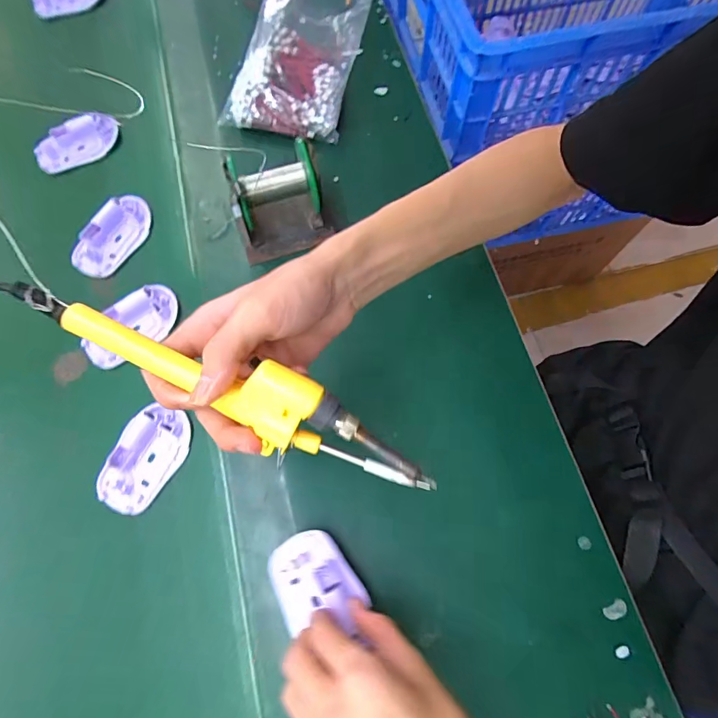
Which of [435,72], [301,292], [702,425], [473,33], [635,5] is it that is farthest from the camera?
[635,5]

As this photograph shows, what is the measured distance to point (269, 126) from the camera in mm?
476

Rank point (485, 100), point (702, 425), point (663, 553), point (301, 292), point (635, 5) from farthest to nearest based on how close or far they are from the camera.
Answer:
point (635, 5)
point (485, 100)
point (663, 553)
point (702, 425)
point (301, 292)

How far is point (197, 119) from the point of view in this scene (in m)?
0.50

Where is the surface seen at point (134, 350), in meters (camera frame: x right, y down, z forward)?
(-0.122, -0.005, 0.231)

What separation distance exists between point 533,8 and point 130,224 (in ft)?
2.84

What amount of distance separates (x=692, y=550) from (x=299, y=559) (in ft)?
1.04

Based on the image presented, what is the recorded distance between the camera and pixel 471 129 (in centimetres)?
53.6

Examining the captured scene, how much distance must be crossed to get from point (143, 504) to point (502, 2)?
1.03m

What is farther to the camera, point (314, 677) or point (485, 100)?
point (485, 100)

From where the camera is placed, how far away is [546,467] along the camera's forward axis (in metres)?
0.38

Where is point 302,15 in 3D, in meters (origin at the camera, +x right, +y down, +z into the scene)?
(-0.072, -0.437, 0.540)

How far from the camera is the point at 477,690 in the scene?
12.76 inches

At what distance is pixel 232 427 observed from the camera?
9.24 inches

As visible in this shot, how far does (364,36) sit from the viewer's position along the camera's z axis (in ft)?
1.73

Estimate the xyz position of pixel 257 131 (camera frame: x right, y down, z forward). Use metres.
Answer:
(-0.117, -0.261, 0.487)

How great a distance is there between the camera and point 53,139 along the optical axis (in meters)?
0.48

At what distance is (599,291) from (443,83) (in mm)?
932

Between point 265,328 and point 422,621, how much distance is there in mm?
273

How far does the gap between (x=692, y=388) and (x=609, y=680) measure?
232 mm

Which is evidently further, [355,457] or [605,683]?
[605,683]

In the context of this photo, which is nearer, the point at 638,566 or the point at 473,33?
the point at 638,566

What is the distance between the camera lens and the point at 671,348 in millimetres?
358
